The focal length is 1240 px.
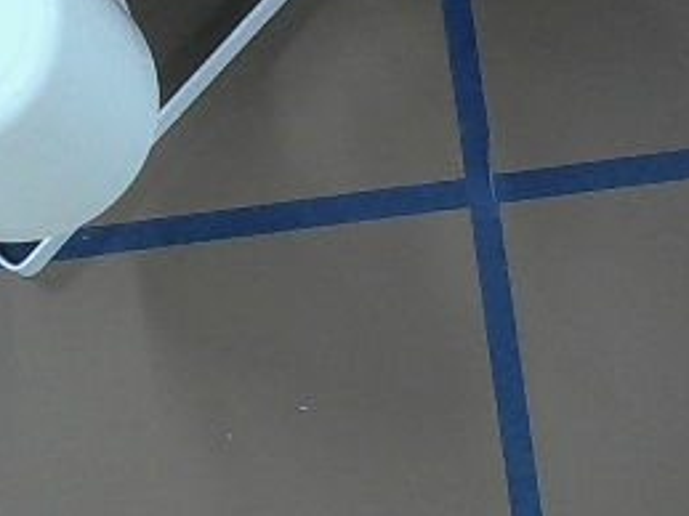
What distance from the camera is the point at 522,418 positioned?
1.309 ft

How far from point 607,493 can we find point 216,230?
15.4 cm

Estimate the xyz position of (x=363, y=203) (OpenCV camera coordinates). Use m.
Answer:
(0.006, -0.018, 0.411)

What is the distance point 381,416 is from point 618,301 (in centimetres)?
8.6

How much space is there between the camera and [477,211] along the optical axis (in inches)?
16.14

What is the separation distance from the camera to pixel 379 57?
0.419 m

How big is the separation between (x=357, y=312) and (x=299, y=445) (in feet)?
0.156

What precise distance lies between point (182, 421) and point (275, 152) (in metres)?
0.094

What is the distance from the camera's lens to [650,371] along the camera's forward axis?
400 mm

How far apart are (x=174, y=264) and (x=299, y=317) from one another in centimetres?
4.5

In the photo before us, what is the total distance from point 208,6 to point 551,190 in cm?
13.0

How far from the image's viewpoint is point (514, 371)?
1.317ft

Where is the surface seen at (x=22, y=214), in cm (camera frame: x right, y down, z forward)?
(-7.8, -1.0, 30.1)

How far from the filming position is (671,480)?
0.394 metres

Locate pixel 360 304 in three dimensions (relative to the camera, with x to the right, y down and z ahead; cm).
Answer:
(0.5, 1.5, 40.6)

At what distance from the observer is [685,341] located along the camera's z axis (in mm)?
401

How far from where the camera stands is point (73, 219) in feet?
1.041

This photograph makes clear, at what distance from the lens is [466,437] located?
398mm
